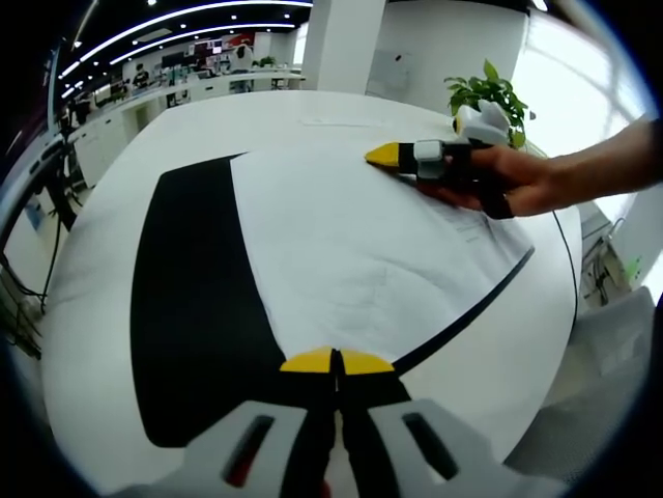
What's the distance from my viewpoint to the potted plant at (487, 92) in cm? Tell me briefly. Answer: Roughly 52 centimetres.
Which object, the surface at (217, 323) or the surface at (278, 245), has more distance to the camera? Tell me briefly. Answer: The surface at (278, 245) is further away.
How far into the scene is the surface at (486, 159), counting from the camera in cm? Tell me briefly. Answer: That's 18 centimetres.
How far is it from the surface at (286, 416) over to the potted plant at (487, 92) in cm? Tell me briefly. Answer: The distance is about 102 centimetres.
